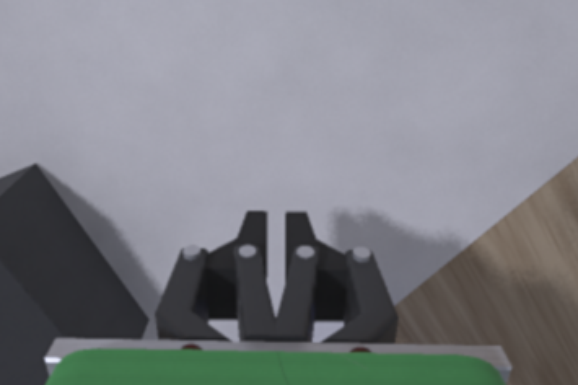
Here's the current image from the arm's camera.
is it lined up with the spot at pixel (145, 62) within 37 mm or not
Answer: Nope
Looking at the image, how far left or right of the fingertips is the block at (8, 281), in millimeters?
Answer: left: 99
In the picture from the camera on the wrist, what's the up/down difference between the block at (8, 281) and the gripper's direction line, in millimeters?
Answer: down: 27
hmm, the spot at pixel (433, 198)... left of my hand or right?
Answer: right
Ignoring left-right and up-down, how far ahead of the fingers along the gripper's pointing direction is the block at (8, 281), in millimeters?
Answer: 6
Where along the depth axis is the spot at pixel (433, 198), counting from the camera, in millimeters?
Answer: 189
If the gripper moves 100 mm in the direction it points, is it still short of the spot at pixel (145, 62), or not?
Answer: Nope
